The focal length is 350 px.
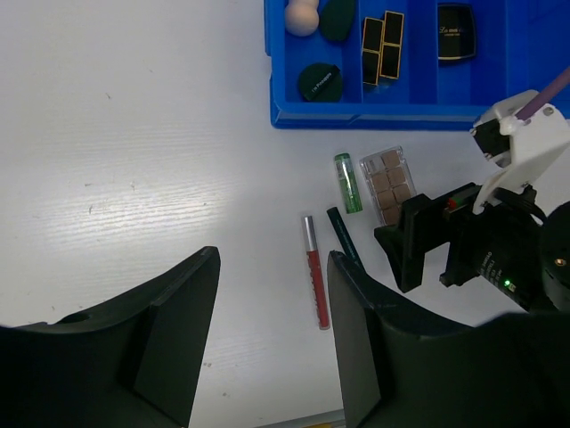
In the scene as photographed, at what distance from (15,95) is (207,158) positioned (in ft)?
0.67

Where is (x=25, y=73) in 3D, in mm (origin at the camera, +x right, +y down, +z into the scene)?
(-267, -148, 356)

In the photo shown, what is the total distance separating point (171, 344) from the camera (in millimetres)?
92

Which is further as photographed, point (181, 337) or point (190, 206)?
point (190, 206)

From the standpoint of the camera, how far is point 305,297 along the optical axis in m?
0.40

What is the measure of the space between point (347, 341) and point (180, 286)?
1.99 inches

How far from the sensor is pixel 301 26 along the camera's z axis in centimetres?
36.6

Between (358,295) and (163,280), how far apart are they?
57 millimetres

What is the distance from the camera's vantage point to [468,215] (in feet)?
0.84

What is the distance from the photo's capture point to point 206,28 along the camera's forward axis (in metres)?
0.38

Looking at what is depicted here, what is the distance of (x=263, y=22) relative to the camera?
0.39 meters

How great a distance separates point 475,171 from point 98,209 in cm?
44.3

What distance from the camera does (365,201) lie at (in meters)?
0.41

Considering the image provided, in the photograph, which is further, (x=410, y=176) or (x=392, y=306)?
(x=410, y=176)

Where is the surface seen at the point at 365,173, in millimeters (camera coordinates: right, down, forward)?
(93, -51, 404)

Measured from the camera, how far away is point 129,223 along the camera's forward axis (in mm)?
374

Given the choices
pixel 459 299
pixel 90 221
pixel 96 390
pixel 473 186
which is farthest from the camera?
pixel 459 299

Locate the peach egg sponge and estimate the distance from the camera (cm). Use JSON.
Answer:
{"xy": [302, 15], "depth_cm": 35.8}
